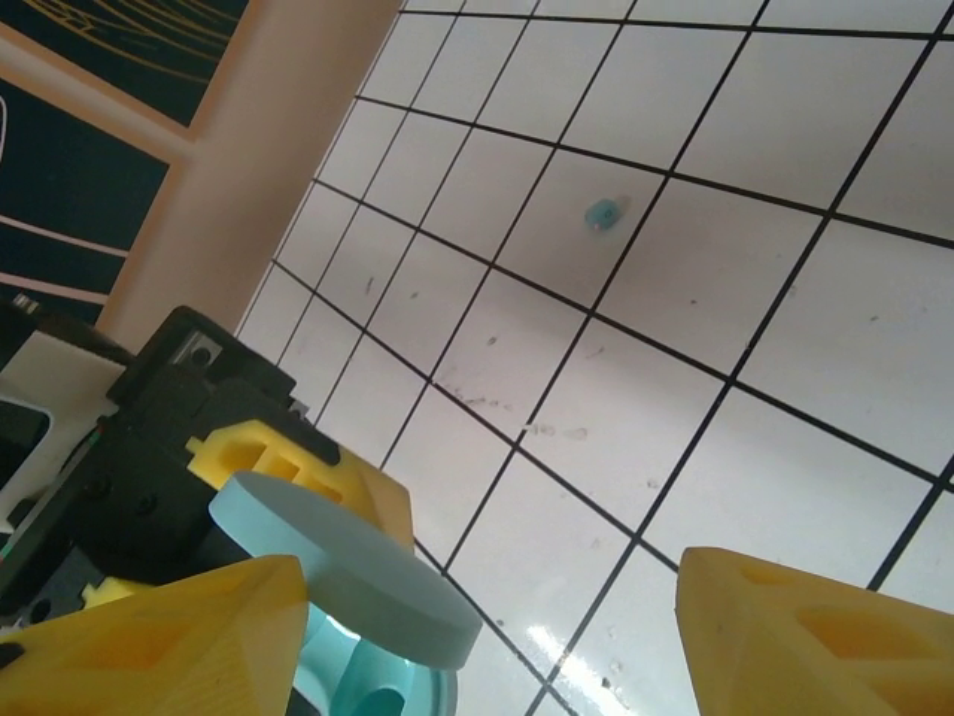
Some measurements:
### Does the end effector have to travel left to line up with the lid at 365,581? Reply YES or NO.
YES

